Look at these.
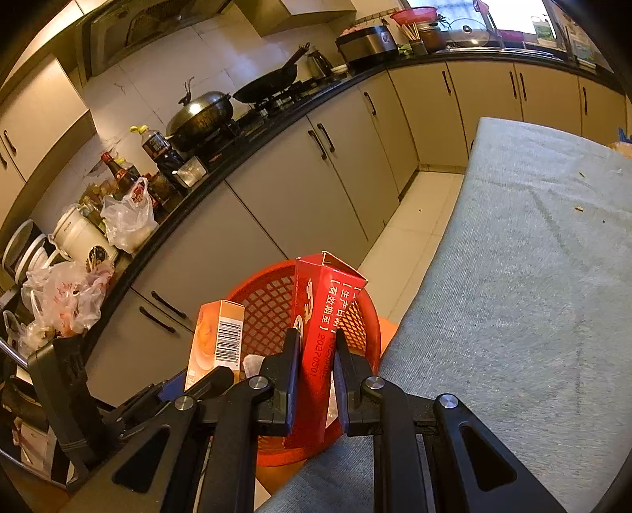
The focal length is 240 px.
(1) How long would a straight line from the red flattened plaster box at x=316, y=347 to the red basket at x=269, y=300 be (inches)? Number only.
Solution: 8.1
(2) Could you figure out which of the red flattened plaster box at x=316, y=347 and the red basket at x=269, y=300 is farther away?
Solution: red basket
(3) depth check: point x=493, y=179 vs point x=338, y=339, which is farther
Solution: point x=493, y=179
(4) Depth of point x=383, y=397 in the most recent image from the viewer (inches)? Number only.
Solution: 2.6
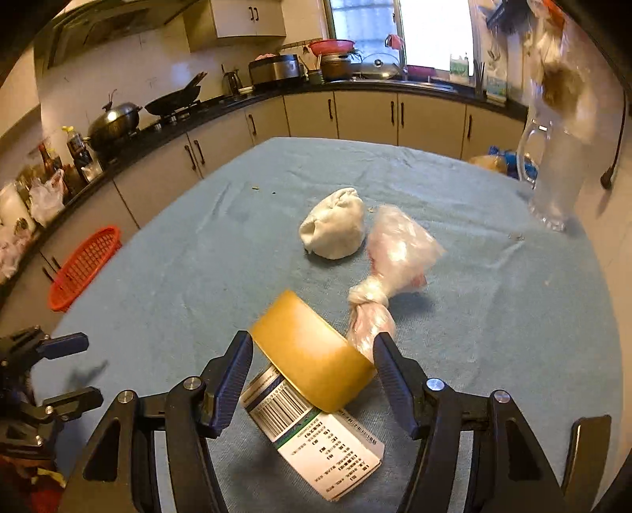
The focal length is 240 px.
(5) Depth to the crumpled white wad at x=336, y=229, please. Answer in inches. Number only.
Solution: 7.7
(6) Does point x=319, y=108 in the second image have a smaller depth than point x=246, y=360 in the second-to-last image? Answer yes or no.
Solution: No.
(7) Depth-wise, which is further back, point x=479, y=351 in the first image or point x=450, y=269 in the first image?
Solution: point x=450, y=269 in the first image
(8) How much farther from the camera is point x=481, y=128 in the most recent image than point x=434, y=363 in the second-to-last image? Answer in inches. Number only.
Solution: 27.6
